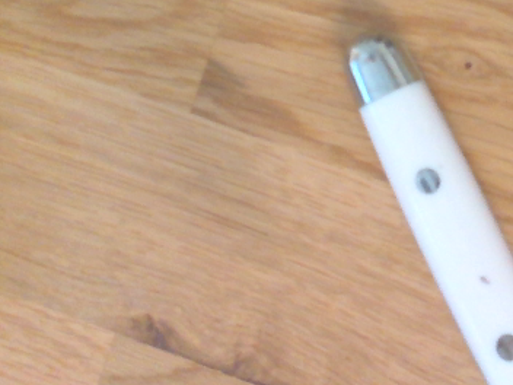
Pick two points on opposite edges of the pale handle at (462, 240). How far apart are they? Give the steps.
Actual size ~ 1.7 cm
Edges: (426, 258), (498, 223)
Size in pixels = sqrt((498 - 426)**2 + (258 - 223)**2) = 80 px
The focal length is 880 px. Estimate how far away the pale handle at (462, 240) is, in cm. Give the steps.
Depth = focal length * actual size / size in pixels = 880 * 1.7 / 80 = 18.7 cm
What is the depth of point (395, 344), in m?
0.19
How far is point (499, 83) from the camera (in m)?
0.20
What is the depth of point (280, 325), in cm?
19.5
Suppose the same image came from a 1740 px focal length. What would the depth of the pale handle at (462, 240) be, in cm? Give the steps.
Depth = focal length * actual size / size in pixels = 1740 * 1.7 / 80 = 37.0 cm
